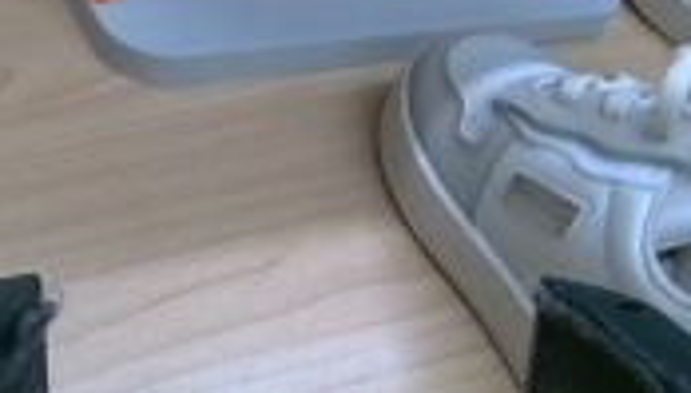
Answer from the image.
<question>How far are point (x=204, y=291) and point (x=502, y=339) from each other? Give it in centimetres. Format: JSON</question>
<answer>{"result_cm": 8.6}</answer>
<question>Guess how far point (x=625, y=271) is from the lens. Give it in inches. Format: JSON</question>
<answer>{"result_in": 8.4}</answer>
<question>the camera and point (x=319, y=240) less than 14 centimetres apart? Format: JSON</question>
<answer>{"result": false}</answer>
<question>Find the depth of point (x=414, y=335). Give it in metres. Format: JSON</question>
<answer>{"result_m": 0.249}</answer>
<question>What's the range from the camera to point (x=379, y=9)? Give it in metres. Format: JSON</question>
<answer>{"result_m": 0.345}</answer>
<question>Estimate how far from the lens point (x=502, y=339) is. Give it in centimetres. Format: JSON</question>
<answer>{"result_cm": 25.1}</answer>
